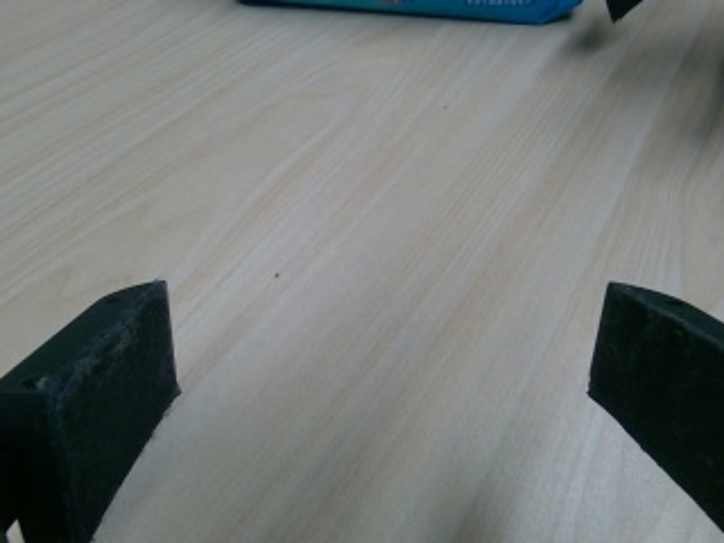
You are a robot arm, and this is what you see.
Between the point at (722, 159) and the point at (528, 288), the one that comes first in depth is the point at (528, 288).
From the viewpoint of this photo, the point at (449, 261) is 17.9 centimeters away.
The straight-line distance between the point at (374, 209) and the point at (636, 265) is 9.7 centimeters.
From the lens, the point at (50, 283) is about 16.6 centimeters away.
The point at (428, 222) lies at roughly 19.0 centimeters from the camera.
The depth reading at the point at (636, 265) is 18.0 centimeters.
